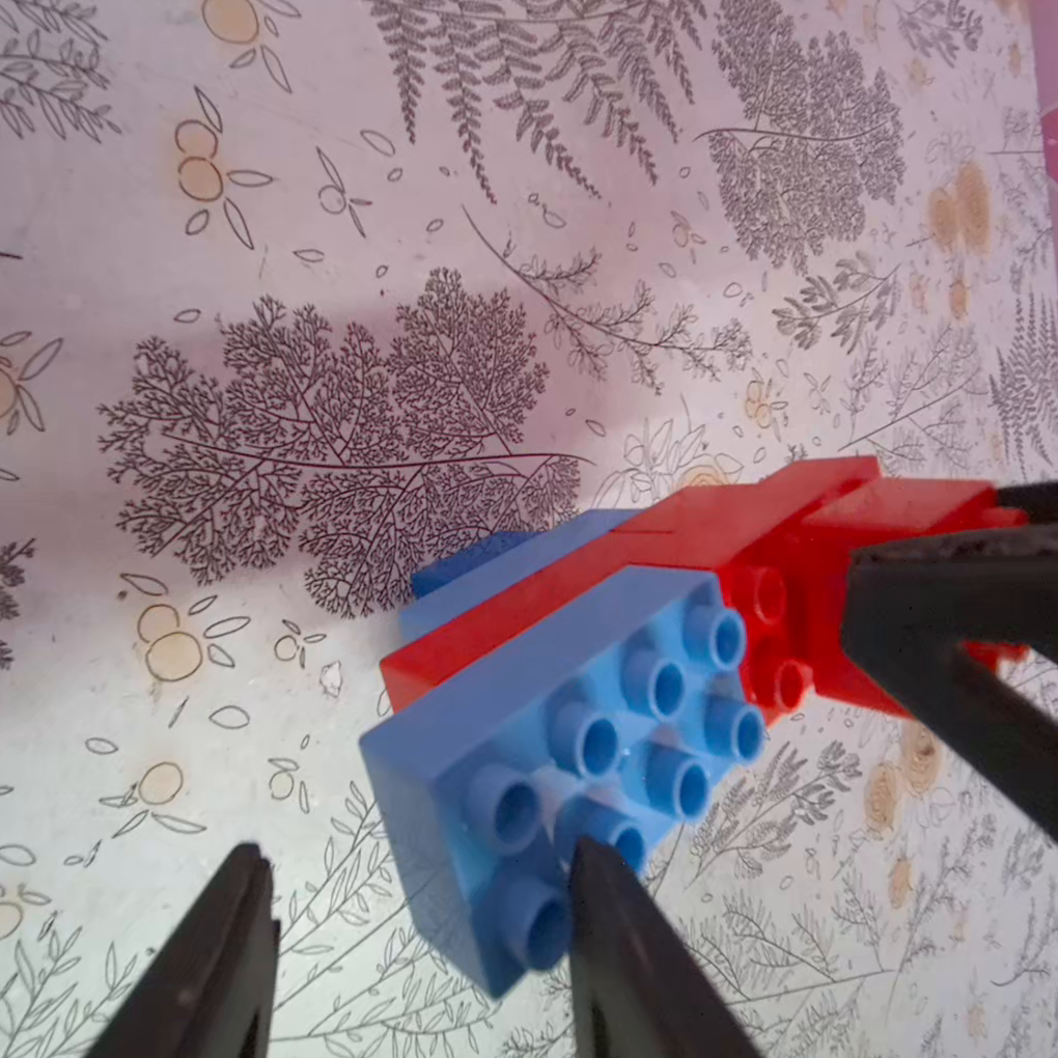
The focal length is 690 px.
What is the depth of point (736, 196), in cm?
26.2
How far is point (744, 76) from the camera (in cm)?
26.9
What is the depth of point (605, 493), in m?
0.22
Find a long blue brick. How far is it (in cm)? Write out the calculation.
Location: (590, 731)
Edge pixels: (403, 885), (737, 669)
Apparent size = sqrt((737 - 403)**2 + (885 - 669)**2) = 398 px
Physical size ~ 5.7 cm
Distance = focal length * physical size / apparent size = 690 * 5.7 / 398 = 9.9 cm
